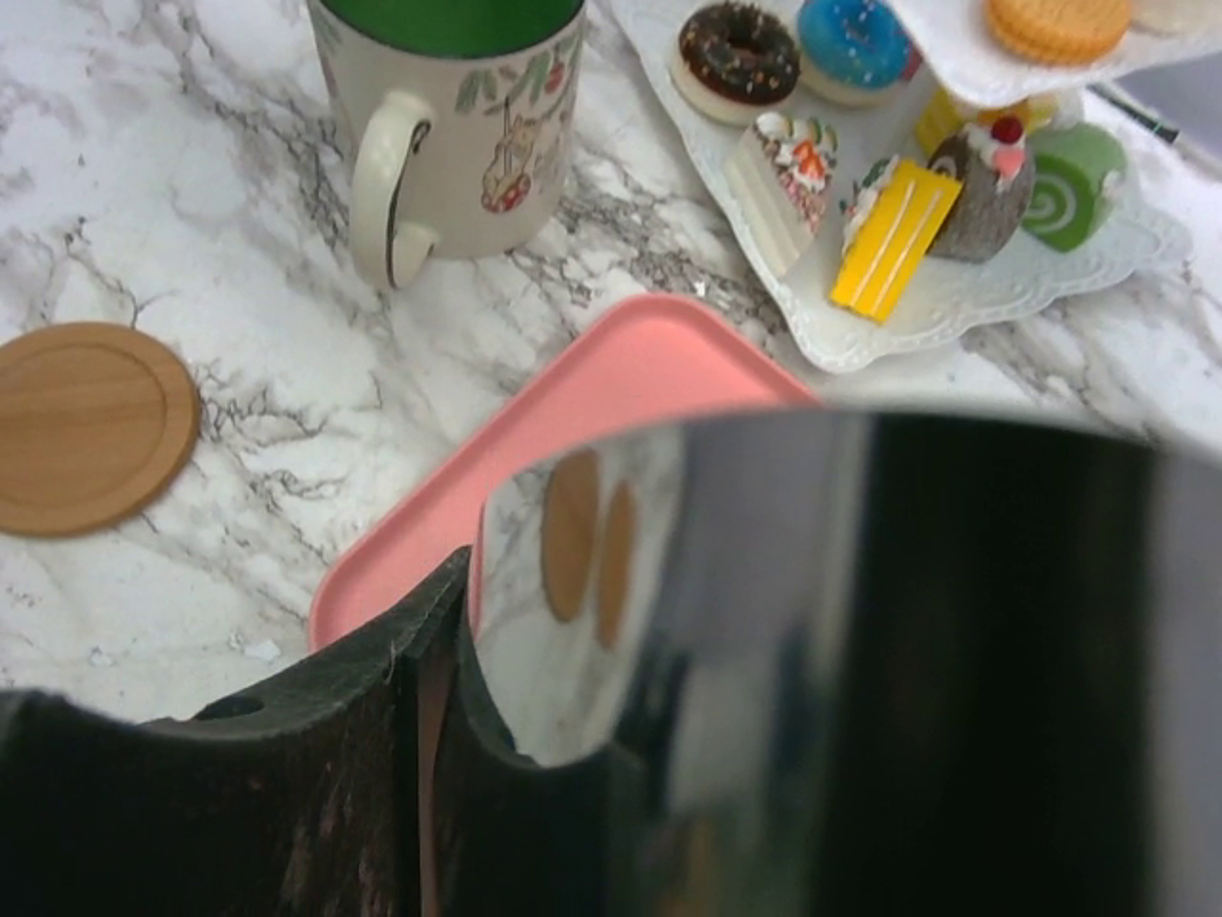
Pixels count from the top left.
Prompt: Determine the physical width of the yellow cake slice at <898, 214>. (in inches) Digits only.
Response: 1.5

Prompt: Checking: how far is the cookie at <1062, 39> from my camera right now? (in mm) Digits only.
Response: 250

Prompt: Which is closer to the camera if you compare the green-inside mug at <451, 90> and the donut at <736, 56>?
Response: green-inside mug

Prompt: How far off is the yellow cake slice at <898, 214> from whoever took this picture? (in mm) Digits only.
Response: 349

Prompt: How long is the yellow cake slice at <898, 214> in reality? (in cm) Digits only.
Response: 7.1

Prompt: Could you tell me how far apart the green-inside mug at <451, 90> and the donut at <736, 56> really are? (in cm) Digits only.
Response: 18.8

